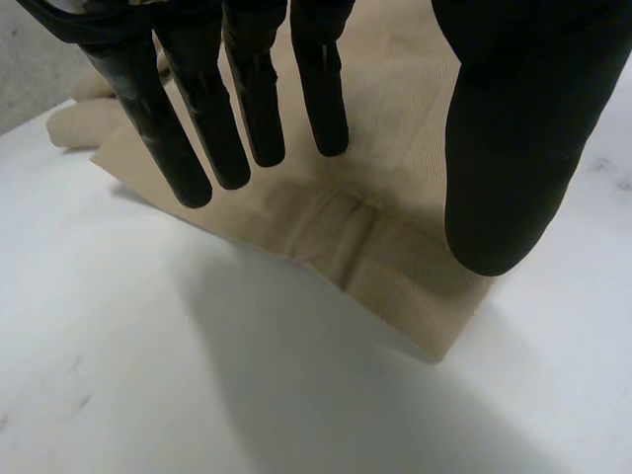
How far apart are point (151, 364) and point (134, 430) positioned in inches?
0.99

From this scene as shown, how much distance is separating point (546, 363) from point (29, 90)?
0.715 metres

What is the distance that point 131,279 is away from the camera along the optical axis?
0.647 ft

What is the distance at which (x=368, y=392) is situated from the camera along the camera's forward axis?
12.5 centimetres

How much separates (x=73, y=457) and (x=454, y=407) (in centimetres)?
13.3

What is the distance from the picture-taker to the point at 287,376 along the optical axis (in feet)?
0.439

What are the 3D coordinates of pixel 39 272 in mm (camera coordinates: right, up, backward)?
(-170, -19, -235)

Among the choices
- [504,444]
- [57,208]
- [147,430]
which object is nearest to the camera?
[504,444]

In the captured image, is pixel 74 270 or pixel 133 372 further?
pixel 74 270

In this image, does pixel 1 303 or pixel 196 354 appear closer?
pixel 196 354

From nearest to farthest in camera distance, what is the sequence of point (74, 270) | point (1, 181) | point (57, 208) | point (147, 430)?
1. point (147, 430)
2. point (74, 270)
3. point (57, 208)
4. point (1, 181)

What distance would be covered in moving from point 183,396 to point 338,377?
5.8cm

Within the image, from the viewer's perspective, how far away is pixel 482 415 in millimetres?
114

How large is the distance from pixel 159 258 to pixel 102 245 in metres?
0.056

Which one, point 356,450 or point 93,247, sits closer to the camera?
point 356,450

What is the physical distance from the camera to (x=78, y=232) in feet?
0.832

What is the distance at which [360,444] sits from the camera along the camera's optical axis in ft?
0.375

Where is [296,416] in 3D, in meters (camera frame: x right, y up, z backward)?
(-0.006, -0.056, -0.123)

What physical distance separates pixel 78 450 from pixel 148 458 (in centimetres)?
3.2

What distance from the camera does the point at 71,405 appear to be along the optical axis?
0.504 ft

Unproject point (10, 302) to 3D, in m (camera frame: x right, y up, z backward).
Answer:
(-0.176, -0.036, -0.221)

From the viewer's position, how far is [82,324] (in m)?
0.186

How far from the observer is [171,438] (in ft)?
0.427
